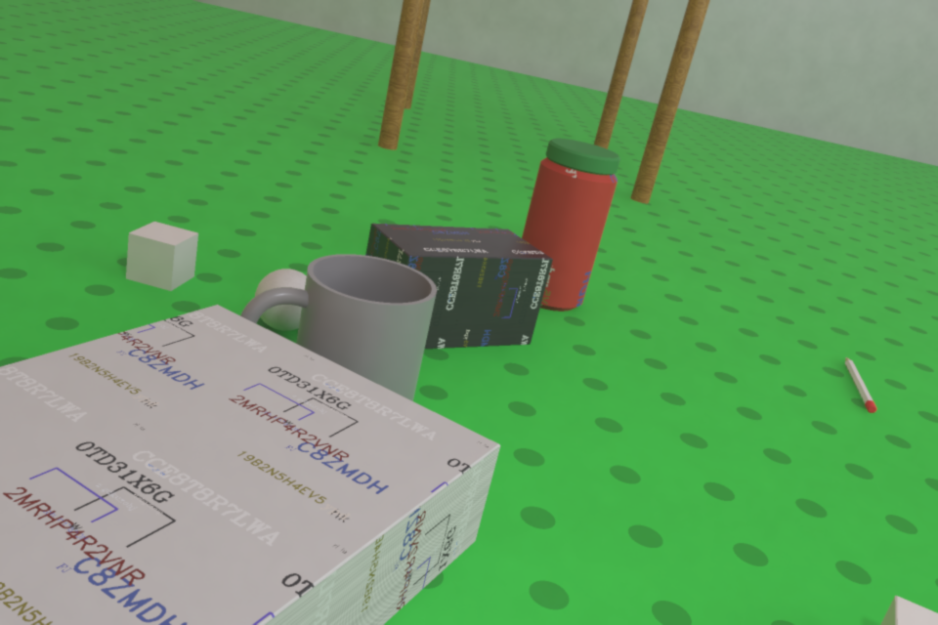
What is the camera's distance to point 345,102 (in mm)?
1486

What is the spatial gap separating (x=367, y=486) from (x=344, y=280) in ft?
0.698

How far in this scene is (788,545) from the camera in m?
0.474

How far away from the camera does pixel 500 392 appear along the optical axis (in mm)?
572

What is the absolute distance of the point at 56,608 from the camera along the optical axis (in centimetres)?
25.0

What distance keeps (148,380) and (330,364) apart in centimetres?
9.0

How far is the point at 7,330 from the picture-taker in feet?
1.664

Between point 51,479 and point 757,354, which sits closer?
point 51,479

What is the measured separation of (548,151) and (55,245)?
396 mm

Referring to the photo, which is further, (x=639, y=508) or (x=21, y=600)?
(x=639, y=508)

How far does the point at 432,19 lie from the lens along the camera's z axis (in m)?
2.573

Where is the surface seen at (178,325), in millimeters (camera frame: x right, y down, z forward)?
(-150, 7, 435)

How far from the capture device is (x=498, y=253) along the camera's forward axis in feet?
2.017

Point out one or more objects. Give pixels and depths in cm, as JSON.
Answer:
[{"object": "box", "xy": [471, 280], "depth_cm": 60.3}, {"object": "cube", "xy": [161, 255], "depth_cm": 60.0}]

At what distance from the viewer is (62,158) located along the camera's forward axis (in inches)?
33.06

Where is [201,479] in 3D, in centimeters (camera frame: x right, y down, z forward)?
(-10.2, 6.4, 32.2)

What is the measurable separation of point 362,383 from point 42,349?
21.3 centimetres

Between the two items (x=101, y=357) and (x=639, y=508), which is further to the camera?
(x=639, y=508)
